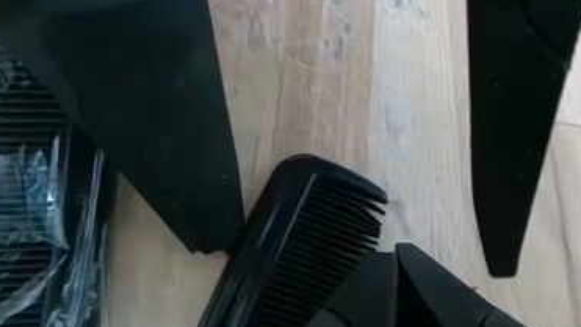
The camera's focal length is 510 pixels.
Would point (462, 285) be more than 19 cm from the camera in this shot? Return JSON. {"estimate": false}
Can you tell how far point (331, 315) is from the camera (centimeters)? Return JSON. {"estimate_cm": 7.2}
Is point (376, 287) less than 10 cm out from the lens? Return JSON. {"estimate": true}
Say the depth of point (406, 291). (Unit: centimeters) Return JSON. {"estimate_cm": 8.6}
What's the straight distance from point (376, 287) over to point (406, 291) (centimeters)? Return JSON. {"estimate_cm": 0.7}
